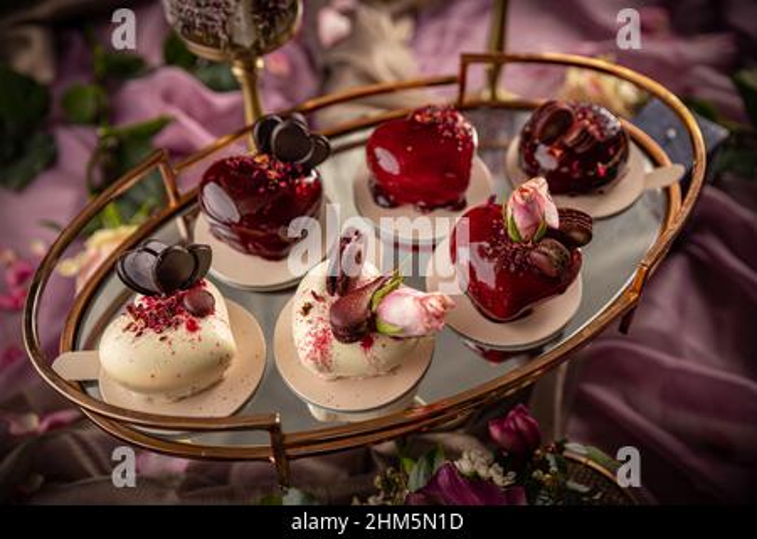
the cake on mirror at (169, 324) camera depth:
600 mm
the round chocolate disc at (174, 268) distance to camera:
600 mm
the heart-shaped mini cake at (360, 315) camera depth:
589 mm
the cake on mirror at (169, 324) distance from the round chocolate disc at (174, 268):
26 mm
